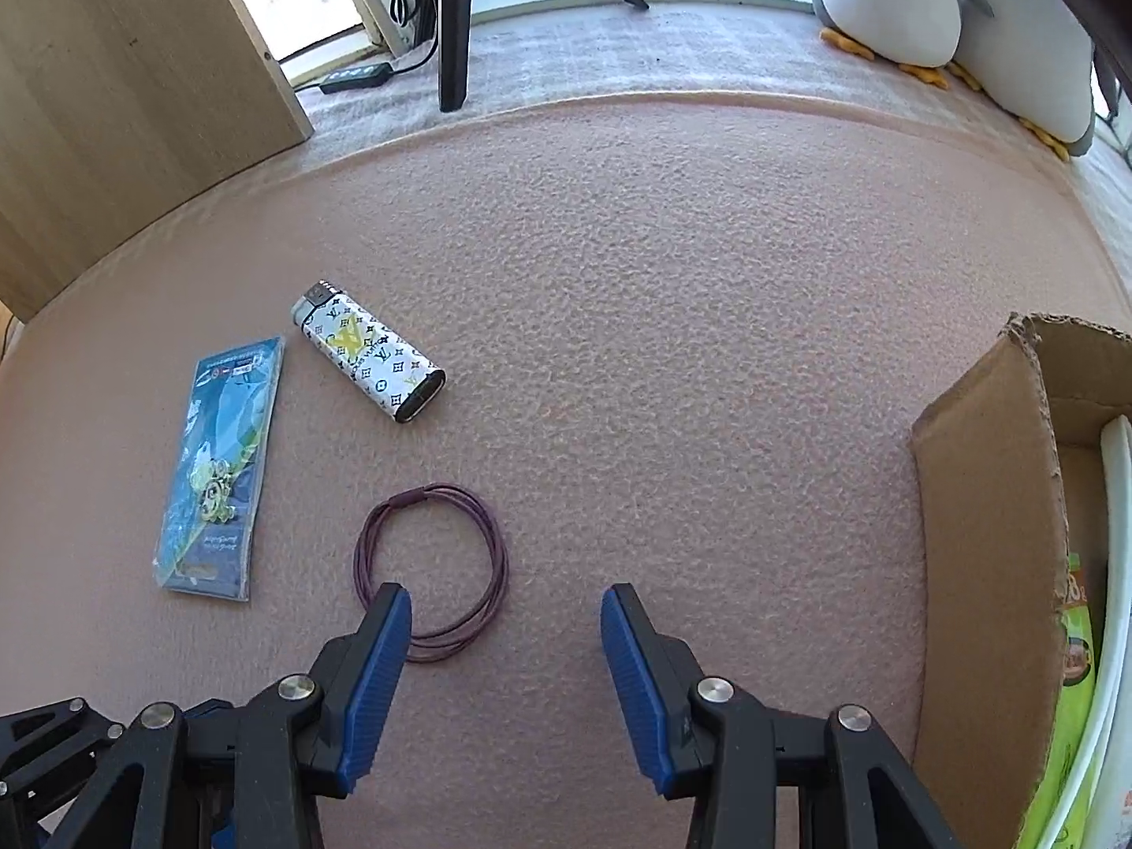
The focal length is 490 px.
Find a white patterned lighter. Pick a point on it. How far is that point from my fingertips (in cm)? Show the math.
Where the fingertips would meet: pixel (507, 604), depth ≈ 12.9 cm
White patterned lighter: pixel (372, 353), depth ≈ 16.2 cm
Forward = object depth - fingertip depth = 16.2 - 12.9 = 3.3 cm
Right of the fingertips ≈ -4.7 cm
Down from the fingertips ≈ -7.7 cm
Straight-line distance = √(forward² + right² + down²) = √(3.3² + (-4.7)² + (-7.7)²) = 9.6 cm
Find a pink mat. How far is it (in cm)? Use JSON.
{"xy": [660, 302], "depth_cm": 15.0}
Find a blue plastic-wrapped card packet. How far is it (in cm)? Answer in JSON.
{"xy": [218, 475], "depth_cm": 17.1}
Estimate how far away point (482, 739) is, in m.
0.125
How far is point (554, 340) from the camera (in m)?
0.156
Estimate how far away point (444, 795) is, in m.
0.121
